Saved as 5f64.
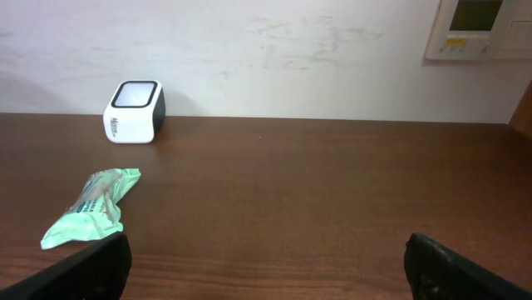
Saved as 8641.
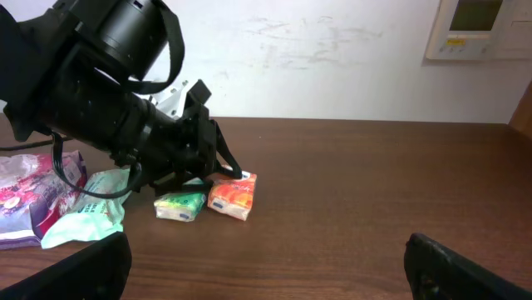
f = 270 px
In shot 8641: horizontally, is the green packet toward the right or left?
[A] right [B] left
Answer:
[B]
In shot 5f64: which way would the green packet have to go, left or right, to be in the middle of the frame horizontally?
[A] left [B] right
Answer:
[B]
